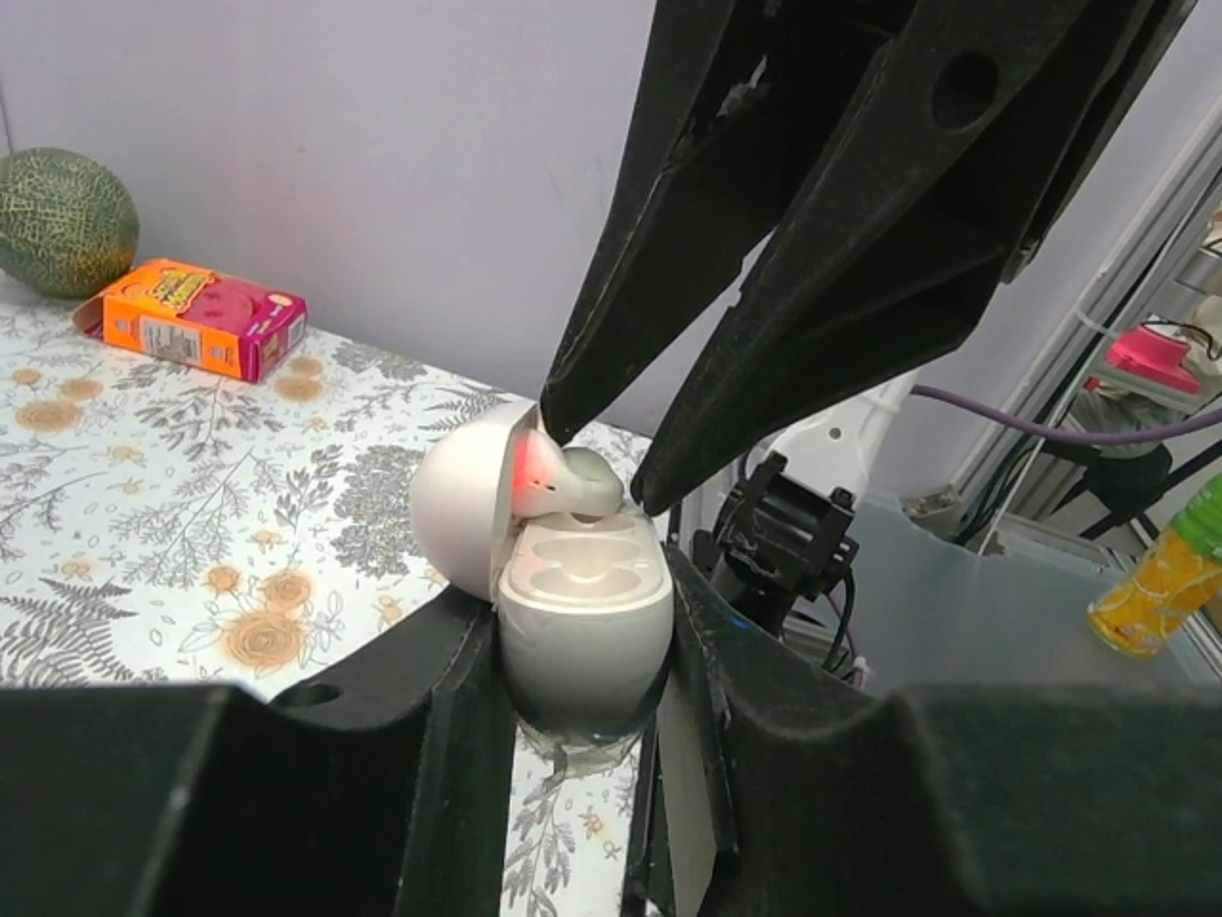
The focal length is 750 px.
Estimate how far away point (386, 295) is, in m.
0.768
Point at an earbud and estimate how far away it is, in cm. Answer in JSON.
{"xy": [558, 478], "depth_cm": 12.6}
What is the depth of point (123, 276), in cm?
67.4
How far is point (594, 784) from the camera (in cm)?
42.6
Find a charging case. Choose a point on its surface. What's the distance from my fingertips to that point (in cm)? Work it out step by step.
Where the fingertips would meet: pixel (589, 556), depth ~ 14.9 cm
Charging case: pixel (579, 591), depth ~ 9.7 cm
Forward = object depth - fingertip depth = 9.7 - 14.9 = -5.2 cm
Right of the fingertips ~ -0.1 cm
Down from the fingertips ~ -0.2 cm
Total distance = sqrt(forward**2 + right**2 + down**2) = sqrt((-5.2)**2 + (-0.1)**2 + (-0.2)**2) = 5.2 cm
